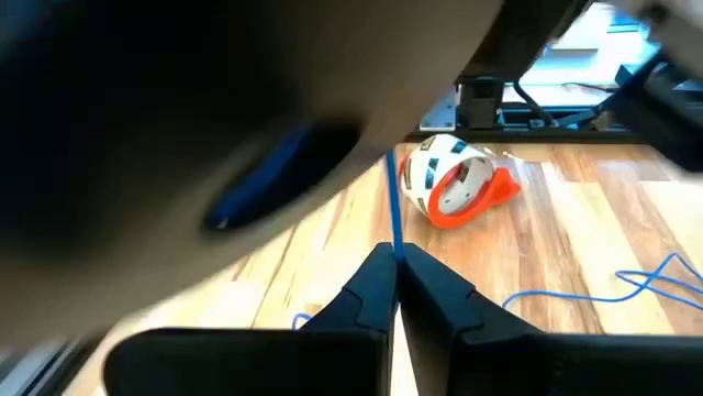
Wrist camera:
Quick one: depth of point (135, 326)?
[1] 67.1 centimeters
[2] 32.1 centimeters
2
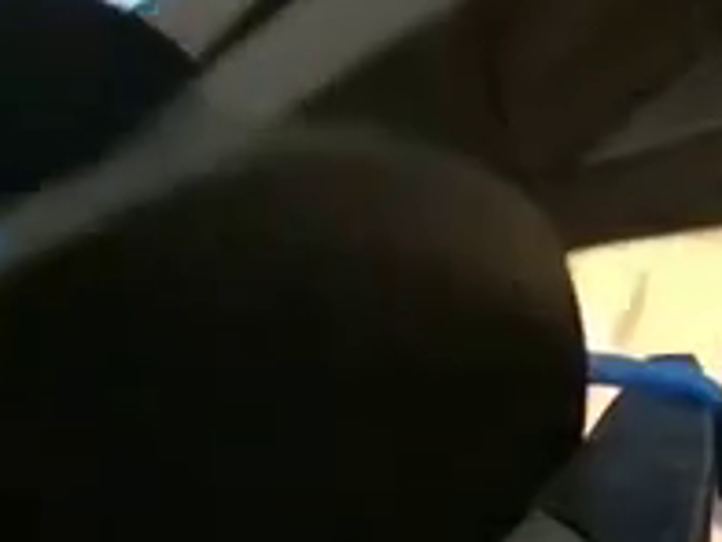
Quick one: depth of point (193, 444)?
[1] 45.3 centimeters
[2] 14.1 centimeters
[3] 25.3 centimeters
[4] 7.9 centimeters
4
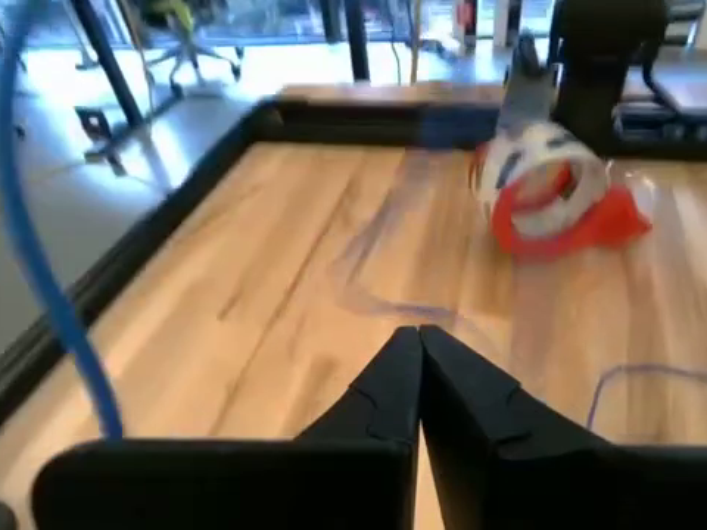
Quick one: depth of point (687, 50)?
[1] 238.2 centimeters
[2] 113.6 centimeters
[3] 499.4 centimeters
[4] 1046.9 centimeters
1
